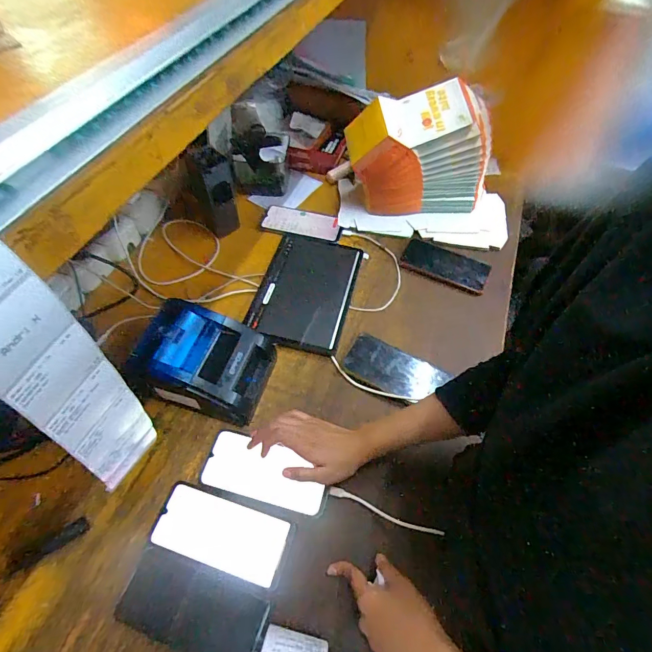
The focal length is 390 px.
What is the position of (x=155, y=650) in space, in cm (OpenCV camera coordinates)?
(-18.7, 35.5, 42.7)

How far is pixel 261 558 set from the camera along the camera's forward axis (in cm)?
47.3

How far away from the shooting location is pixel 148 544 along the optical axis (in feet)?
1.552

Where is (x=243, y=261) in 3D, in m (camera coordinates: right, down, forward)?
(-0.157, -0.123, 0.749)

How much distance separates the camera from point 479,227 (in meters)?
0.799

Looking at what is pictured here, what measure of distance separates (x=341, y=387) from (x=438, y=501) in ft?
0.687

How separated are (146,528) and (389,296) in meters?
0.510

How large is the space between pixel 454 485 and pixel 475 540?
6.2cm

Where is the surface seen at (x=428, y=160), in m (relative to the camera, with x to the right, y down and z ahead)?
(0.188, -0.303, 0.715)

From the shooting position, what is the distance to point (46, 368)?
250mm

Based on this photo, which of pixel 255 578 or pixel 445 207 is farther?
pixel 445 207

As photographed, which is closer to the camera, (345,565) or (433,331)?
(345,565)

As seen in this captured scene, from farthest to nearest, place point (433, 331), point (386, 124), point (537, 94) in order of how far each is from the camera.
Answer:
1. point (537, 94)
2. point (386, 124)
3. point (433, 331)

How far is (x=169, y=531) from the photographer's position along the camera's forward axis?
483 millimetres

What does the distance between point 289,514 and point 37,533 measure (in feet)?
1.031

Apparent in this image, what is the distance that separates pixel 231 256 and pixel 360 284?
0.827 feet

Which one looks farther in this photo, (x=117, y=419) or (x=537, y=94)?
(x=537, y=94)

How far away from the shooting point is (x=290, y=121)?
34.44 inches

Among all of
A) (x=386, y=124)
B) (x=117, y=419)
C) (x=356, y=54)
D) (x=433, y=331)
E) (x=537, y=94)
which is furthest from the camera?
(x=356, y=54)

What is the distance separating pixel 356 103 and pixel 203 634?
0.937m

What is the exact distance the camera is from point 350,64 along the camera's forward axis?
96.3cm

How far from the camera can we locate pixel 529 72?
798 millimetres

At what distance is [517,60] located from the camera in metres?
0.787
